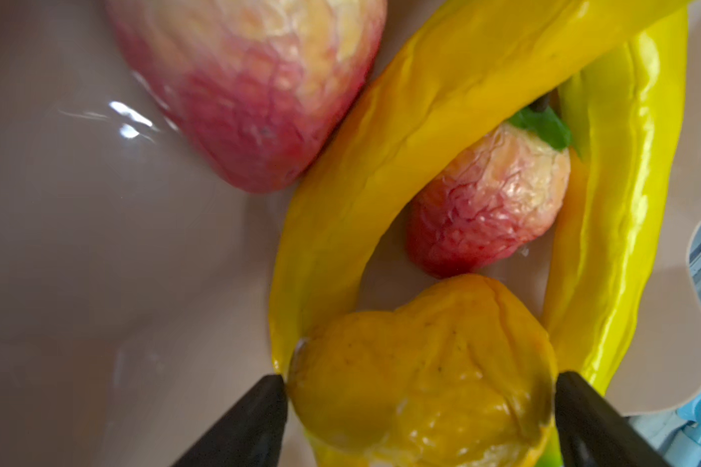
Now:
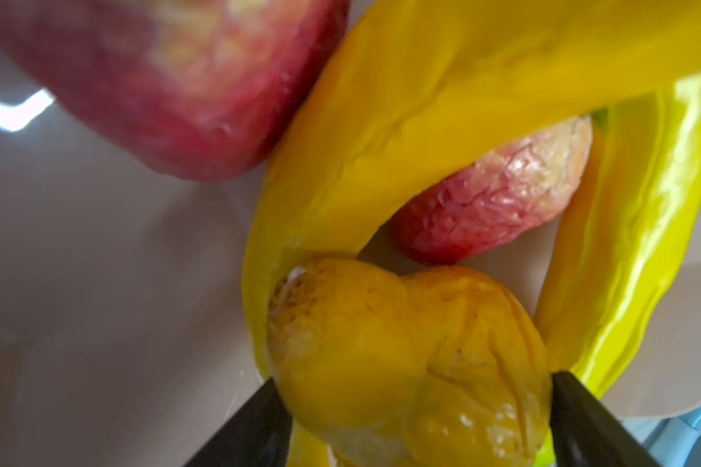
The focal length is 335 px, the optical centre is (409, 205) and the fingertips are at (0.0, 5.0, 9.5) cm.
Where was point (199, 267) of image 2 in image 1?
[254, 272]
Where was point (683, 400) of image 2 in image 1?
[676, 396]
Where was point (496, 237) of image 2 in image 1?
[496, 251]
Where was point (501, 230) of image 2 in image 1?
[500, 243]
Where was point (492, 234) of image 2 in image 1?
[492, 247]
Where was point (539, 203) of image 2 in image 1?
[529, 219]
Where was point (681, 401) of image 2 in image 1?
[675, 397]
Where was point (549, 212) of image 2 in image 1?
[538, 227]
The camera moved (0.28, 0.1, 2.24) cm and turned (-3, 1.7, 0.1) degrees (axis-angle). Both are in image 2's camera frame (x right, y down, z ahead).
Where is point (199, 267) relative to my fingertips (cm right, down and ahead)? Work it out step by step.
In image 1: (254, 272)
Lens distortion: small
Without the rotation = (254, 272) rotated by (3, -1.7, -0.1) degrees = (243, 255)
Parallax in x = 243 - 199 = 44 px
Pixels from centre = 243 - 409 = -166 px
Depth = (focal length × move right - pixels from centre × move ahead) / parallax = (335 × 0.28 - (-166) × 2.24) / 44 = (93.8 - (-371.84)) / 44 = 465.64 / 44 = 10.6 cm
Right of the camera ≈ -6.7 cm
Down from the camera ≈ 1.8 cm
Offset = (right, down, depth) - fingertips = (-6.7, 1.8, 10.6) - (0.0, 5.0, 9.5) = (-6.7, -3.2, 1.1) cm
Between the fingers? no
